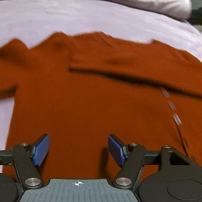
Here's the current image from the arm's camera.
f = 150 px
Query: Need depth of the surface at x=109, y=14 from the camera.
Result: Approximately 53.2 cm
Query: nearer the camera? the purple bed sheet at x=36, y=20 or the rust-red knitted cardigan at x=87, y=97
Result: The rust-red knitted cardigan
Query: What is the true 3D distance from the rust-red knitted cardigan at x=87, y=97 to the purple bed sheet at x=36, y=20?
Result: Approximately 35.4 cm
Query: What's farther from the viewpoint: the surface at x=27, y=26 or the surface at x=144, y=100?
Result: The surface at x=27, y=26
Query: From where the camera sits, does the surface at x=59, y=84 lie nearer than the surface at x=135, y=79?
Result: Yep
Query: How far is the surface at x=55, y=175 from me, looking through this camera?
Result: Approximately 14.1 cm
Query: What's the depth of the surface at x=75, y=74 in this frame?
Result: Approximately 25.2 cm
